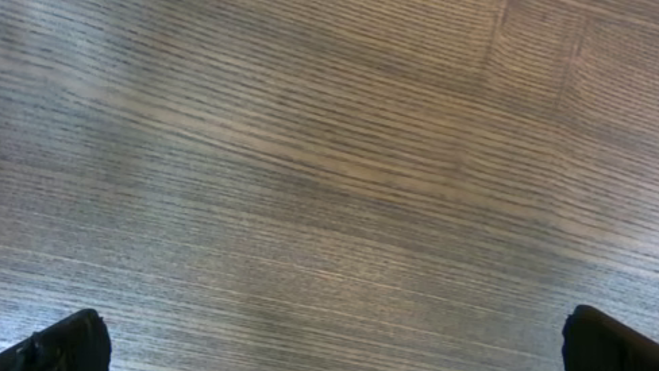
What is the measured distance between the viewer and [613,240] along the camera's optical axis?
0.622 ft

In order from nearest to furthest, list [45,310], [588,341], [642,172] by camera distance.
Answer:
[588,341], [45,310], [642,172]

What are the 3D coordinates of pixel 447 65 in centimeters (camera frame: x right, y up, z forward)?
(4.9, 5.0, 18.1)

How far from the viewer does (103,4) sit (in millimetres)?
169

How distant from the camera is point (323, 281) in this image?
178 millimetres

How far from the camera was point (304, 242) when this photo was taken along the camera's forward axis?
0.582ft

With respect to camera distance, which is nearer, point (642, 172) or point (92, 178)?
point (92, 178)

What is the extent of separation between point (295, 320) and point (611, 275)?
0.139m

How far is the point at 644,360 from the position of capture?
7.2 centimetres

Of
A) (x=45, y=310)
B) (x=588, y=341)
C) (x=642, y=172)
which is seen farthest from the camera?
(x=642, y=172)

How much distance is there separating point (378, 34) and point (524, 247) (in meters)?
0.109

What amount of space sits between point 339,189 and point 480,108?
0.069 metres

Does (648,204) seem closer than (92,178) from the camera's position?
No

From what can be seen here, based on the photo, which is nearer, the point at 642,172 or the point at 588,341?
the point at 588,341

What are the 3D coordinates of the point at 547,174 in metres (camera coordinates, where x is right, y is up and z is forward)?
(0.094, 0.005, 0.186)

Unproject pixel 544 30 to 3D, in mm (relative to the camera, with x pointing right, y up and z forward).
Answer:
(93, 67, 185)

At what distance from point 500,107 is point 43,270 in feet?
0.636

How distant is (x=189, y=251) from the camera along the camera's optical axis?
17.3 cm

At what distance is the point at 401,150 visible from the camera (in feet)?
0.591

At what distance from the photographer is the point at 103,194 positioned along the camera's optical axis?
0.170m

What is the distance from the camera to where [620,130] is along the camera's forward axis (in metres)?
0.189

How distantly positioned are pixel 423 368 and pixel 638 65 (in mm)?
162

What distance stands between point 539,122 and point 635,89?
0.048 meters
